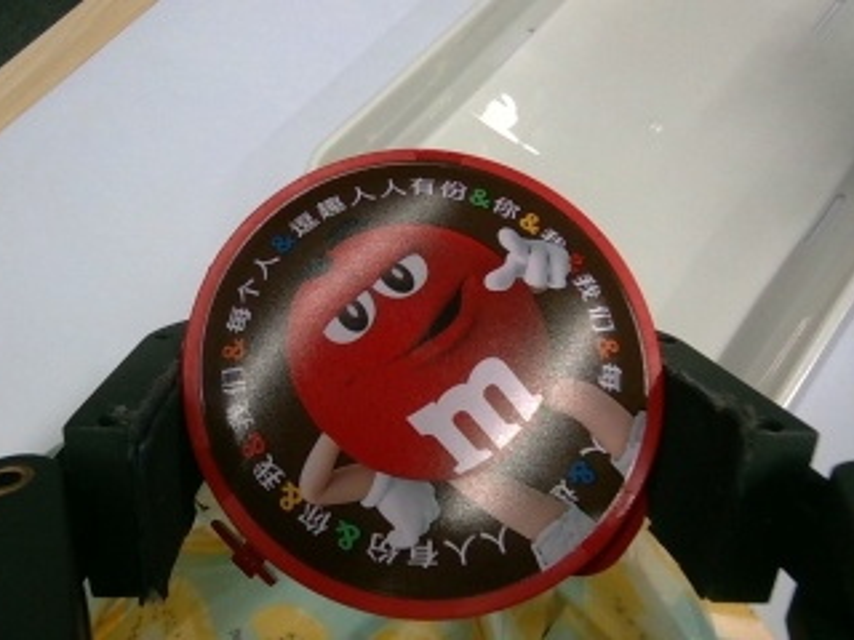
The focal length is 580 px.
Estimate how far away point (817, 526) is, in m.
0.064
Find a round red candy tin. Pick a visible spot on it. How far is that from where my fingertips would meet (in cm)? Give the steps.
Where the fingertips would meet: at (404, 358), depth ≈ 11.4 cm
Round red candy tin: at (422, 366), depth ≈ 7.8 cm
Ahead = object depth - fingertip depth = 7.8 - 11.4 = -3.6 cm
Right of the fingertips ≈ 0.0 cm
Down from the fingertips ≈ -0.1 cm
Straight-line distance = √(ahead² + right² + down²) = √((-3.6)² + 0.0² + (-0.1)²) = 3.6 cm
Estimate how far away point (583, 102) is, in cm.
30.7
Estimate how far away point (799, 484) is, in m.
0.066
